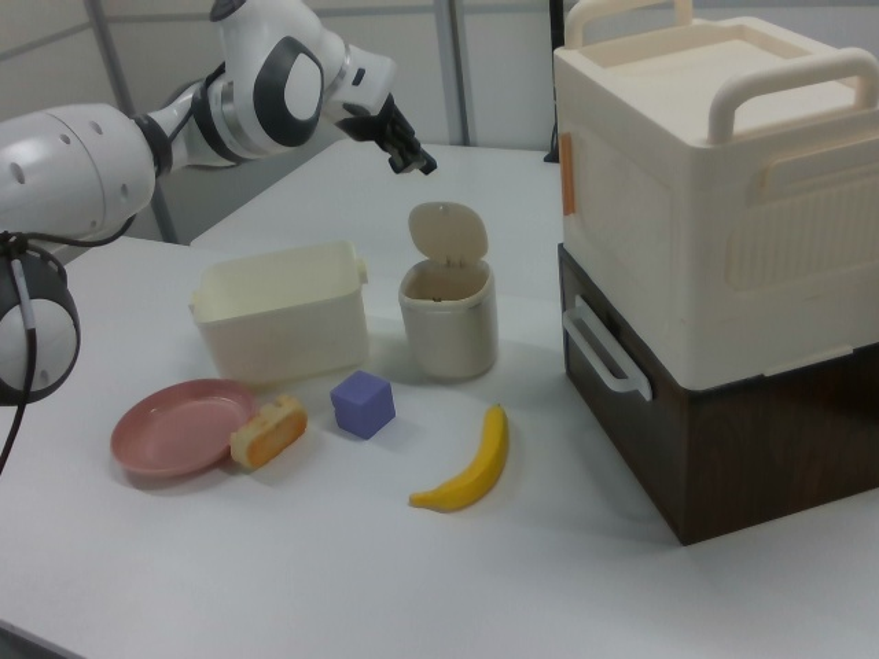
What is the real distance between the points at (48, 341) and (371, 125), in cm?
52.2
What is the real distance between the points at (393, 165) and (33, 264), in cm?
51.7
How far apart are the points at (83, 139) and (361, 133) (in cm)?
40.3
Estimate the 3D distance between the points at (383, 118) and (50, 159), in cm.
44.9
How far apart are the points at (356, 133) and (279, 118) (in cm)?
17.4
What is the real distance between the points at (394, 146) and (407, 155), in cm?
2.1
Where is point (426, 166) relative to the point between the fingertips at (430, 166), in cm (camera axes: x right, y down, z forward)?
-0.5, 0.4, -2.1
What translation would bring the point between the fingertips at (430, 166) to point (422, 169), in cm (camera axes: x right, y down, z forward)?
-1.1, 0.7, -1.9
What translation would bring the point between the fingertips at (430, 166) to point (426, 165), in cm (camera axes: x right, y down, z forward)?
-0.5, 0.3, -2.3
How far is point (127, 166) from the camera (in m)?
0.697
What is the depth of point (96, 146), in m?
0.676
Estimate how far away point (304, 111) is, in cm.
87.4
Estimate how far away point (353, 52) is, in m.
0.953
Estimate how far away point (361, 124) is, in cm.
100.3
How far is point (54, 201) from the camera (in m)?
0.652
